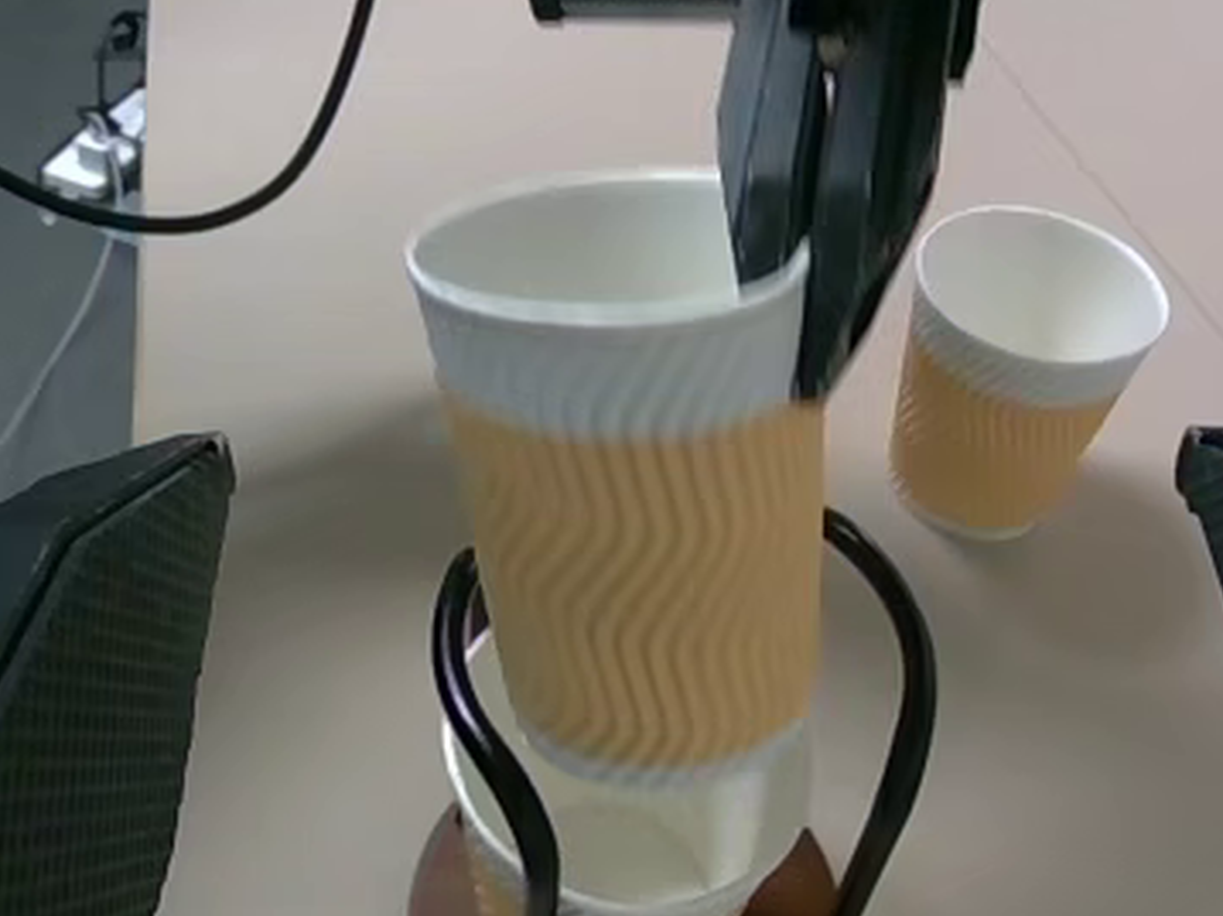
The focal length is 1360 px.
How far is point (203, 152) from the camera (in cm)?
54.1
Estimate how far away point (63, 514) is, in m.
0.079
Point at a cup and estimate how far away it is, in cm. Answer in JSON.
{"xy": [1036, 309], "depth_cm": 41.3}
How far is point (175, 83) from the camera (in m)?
0.577
